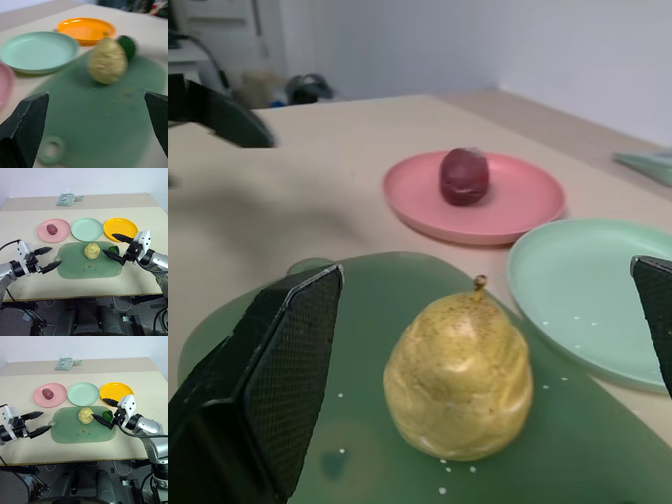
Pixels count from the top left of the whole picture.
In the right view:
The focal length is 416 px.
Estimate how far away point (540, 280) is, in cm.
33.8
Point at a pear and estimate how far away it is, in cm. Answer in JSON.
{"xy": [456, 373], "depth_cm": 17.8}
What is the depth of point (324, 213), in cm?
41.5
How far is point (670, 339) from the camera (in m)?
0.08
